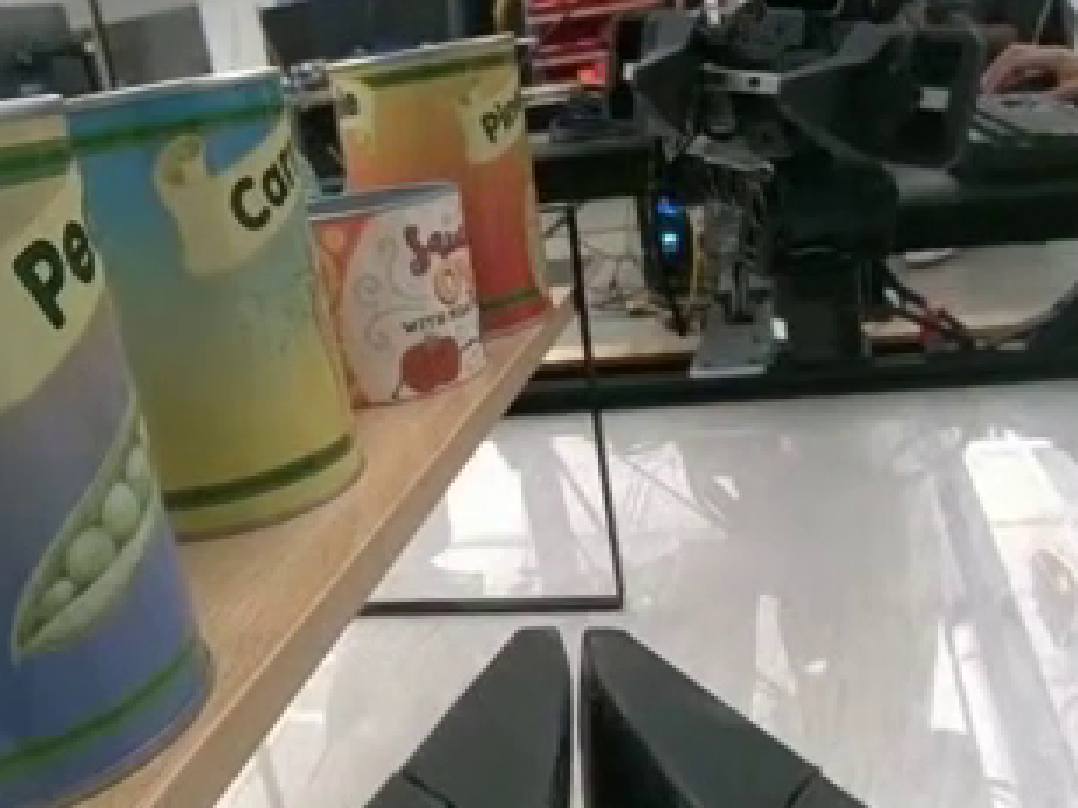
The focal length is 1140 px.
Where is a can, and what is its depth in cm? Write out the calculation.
Pixel: (197, 176)
Opposite edges: (176, 86), (266, 521)
Span in pixels = √((266 − 176)² + (521 − 86)²) = 444 px
Actual span ≈ 9.6 cm
Depth = focal length × actual span / span in pixels = 1140 × 9.6 / 444 = 24.6 cm
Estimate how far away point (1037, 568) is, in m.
0.49
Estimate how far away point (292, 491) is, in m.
0.26
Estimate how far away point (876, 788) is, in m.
0.37
